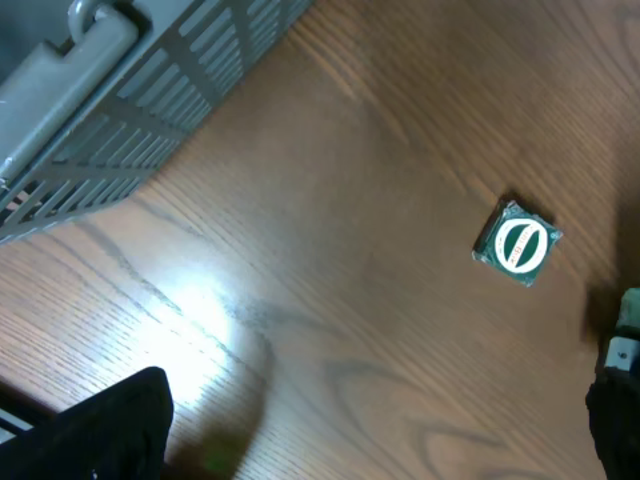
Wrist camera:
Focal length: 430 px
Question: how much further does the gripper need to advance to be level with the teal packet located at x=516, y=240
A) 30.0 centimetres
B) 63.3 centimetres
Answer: A)

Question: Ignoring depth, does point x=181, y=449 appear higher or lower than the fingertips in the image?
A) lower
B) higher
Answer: A)

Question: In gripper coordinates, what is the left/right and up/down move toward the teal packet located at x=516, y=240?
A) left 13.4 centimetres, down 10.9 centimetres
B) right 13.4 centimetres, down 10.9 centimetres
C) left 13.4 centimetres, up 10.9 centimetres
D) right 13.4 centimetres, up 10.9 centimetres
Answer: B)

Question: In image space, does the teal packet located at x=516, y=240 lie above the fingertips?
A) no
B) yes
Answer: B)

